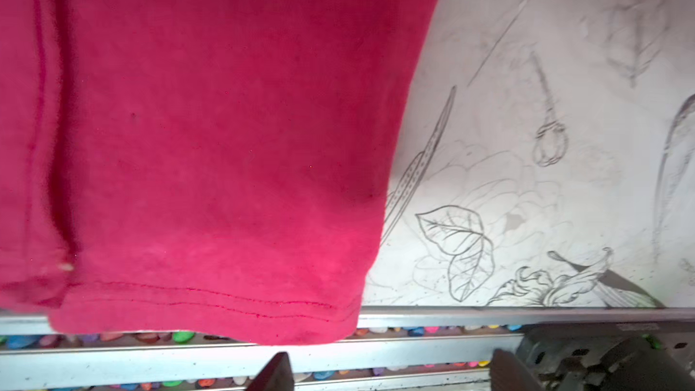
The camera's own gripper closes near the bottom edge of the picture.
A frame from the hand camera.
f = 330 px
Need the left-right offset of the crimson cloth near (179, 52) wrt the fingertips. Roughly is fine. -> 7 centimeters left
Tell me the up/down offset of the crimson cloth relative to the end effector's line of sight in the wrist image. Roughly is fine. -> 8 centimeters up
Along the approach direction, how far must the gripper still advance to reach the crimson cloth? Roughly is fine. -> 4 centimeters
